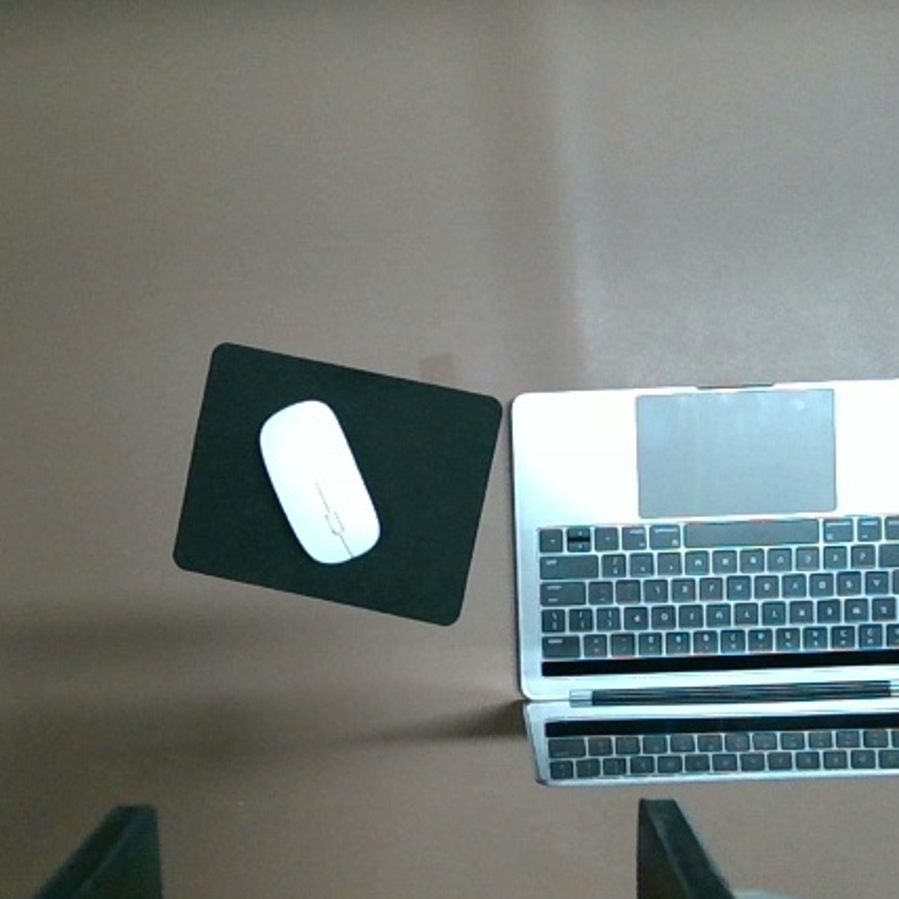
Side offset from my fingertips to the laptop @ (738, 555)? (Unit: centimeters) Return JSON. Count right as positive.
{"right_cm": 20}
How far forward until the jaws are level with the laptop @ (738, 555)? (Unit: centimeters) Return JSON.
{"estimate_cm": 39}
